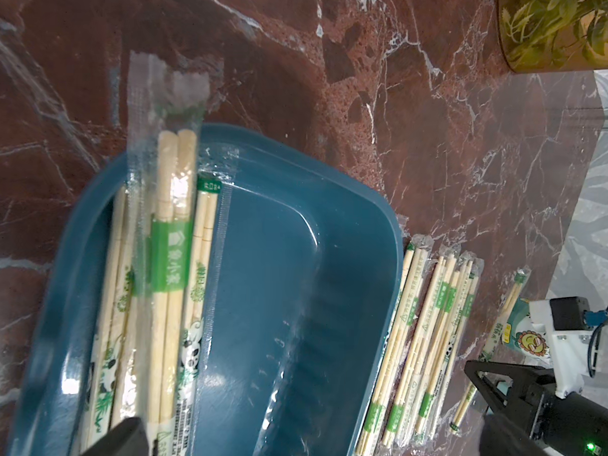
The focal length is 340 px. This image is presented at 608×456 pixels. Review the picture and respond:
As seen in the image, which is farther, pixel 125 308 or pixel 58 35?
pixel 125 308

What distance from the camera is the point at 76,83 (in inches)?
5.53

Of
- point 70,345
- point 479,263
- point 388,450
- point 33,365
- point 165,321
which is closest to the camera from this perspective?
point 33,365

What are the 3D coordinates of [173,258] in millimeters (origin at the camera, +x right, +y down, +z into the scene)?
(-44, 10, 115)

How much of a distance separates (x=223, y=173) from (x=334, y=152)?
0.278ft

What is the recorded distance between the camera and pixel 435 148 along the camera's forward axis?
0.997ft

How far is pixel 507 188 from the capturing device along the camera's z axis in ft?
1.373

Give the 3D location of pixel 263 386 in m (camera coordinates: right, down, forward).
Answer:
(-0.028, 0.103, 0.228)

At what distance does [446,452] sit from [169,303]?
0.513 m

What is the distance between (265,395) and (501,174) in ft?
1.163

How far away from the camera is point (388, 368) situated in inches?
12.60

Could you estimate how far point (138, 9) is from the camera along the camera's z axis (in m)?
0.149

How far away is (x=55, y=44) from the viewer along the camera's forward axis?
13.5 cm

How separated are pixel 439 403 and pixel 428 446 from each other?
63 mm

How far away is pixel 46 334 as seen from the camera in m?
0.097

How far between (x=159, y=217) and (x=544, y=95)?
50.4 centimetres

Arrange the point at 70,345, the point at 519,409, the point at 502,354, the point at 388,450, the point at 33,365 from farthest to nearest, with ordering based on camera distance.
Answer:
the point at 502,354, the point at 388,450, the point at 519,409, the point at 70,345, the point at 33,365

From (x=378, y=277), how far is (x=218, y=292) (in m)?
0.095

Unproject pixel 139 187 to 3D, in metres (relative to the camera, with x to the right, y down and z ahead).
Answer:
(-0.049, -0.011, 0.101)

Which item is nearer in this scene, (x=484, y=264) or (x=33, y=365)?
(x=33, y=365)

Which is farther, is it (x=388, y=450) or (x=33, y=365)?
(x=388, y=450)

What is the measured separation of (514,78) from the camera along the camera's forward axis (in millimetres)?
372

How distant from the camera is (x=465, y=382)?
465mm
